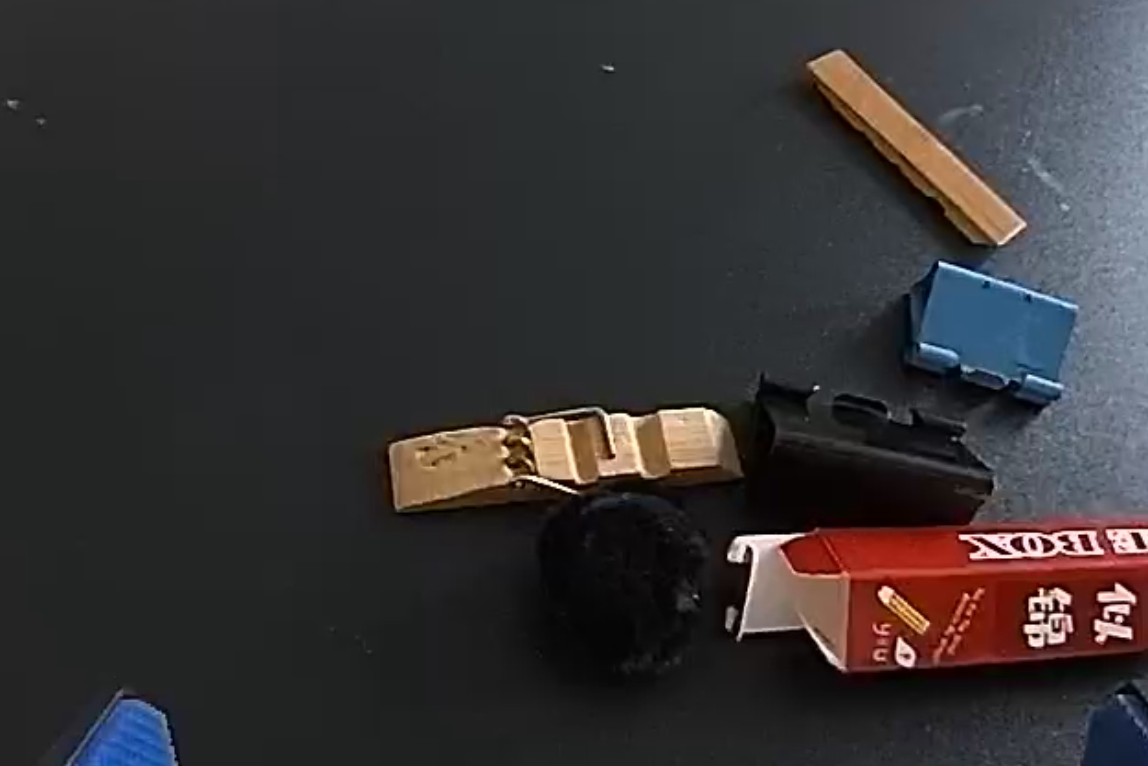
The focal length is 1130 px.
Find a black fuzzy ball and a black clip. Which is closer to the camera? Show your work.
Black fuzzy ball: pixel (619, 581), depth ~ 16.3 cm
Black clip: pixel (869, 447), depth ~ 18.5 cm
Depths: 16.3 < 18.5
Closer: black fuzzy ball
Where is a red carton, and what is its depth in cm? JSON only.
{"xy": [983, 601], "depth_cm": 17.5}
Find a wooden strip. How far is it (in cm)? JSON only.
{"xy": [913, 144], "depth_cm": 24.1}
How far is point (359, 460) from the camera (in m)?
0.183
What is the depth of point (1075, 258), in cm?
24.1
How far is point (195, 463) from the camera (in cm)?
17.6
